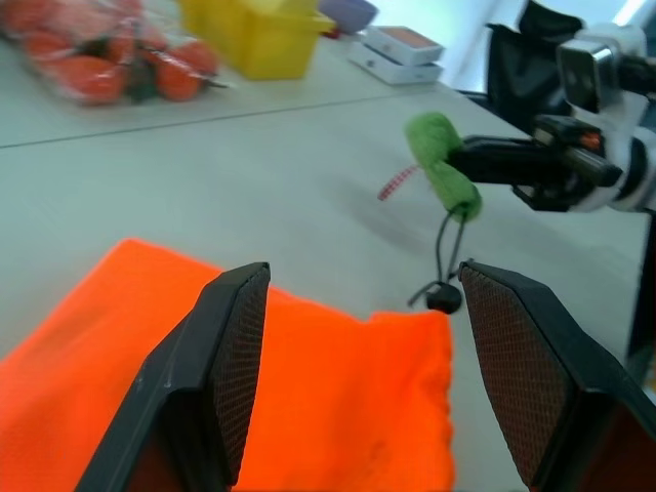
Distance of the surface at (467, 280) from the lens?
It's 0.104 m away.
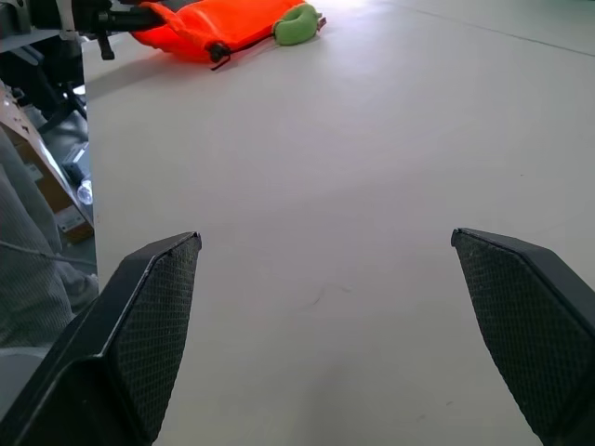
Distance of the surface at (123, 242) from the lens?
It's 0.214 m away.
